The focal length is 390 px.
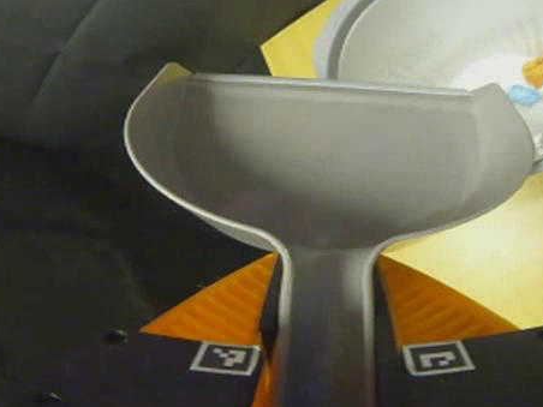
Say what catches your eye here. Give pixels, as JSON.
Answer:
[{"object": "white garbage bin", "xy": [476, 39]}, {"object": "grey dustpan", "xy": [330, 154]}]

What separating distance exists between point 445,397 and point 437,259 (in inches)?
14.38

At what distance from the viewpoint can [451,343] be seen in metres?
0.075

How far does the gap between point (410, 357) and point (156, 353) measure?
55 millimetres

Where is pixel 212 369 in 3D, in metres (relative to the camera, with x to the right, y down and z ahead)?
(-0.014, 0.041, 0.074)

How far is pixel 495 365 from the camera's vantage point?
64 mm

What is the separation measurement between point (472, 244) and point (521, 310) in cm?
10.2

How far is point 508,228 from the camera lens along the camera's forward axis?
1.104 ft

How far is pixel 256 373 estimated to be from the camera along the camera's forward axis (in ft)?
0.240

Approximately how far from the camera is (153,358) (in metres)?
0.077

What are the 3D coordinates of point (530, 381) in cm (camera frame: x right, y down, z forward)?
(4.8, 4.5, 5.6)

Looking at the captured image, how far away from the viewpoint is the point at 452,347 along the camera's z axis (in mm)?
74

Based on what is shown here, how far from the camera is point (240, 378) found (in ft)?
0.234

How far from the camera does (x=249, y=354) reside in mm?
79

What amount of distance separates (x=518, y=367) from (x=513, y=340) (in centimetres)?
1.0
